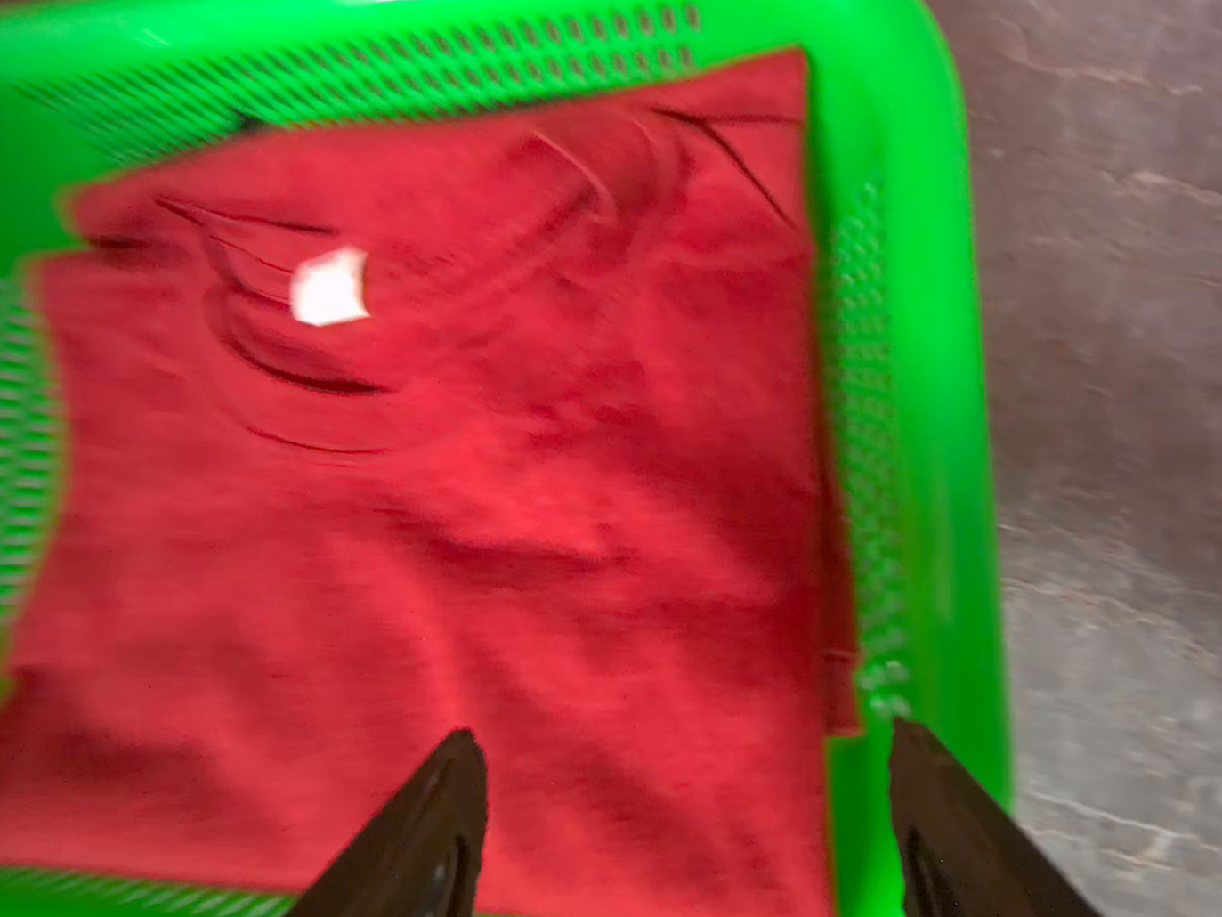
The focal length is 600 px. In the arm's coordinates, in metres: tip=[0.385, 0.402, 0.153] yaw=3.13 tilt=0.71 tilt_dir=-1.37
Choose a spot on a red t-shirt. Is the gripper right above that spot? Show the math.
Red t-shirt: at (434, 546)
Where the gripper would land: (728, 686)
Offset right in the image: about -0.095 m
Offset up in the image: about 0.036 m
Image right, in the arm's axes = (cos(yaw), sin(yaw)) = (cos(3.13), sin(3.13)) = (-1.000, 0.012)
Image up, in the arm's axes = (-sin(yaw), cos(yaw)) = (-0.012, -1.000)
Move = offset right * image right + offset up * image up = -0.095 * (-1.000, 0.012) + 0.036 * (-0.012, -1.000) = (0.095, -0.037) m
Target = tip + move = (0.385, 0.402) + (0.095, -0.037) = (0.480, 0.365) m
Distance to move = sqrt(0.095^2 + (-0.037)^2) = 0.102 m
Lined up (within 0.02 m)? 0.102 >= 0.02, so no
